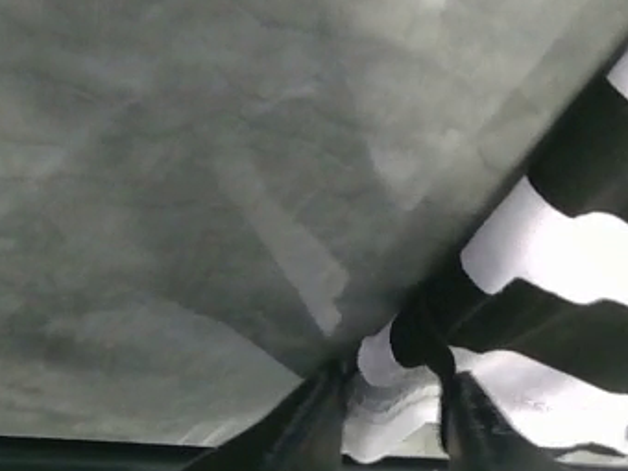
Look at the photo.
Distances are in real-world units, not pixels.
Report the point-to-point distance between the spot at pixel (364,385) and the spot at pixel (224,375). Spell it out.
One inch.

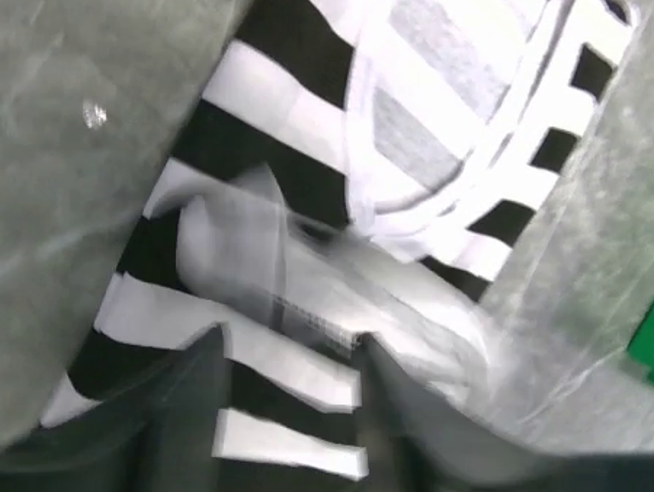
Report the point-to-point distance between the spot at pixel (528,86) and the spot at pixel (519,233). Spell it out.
Three inches.

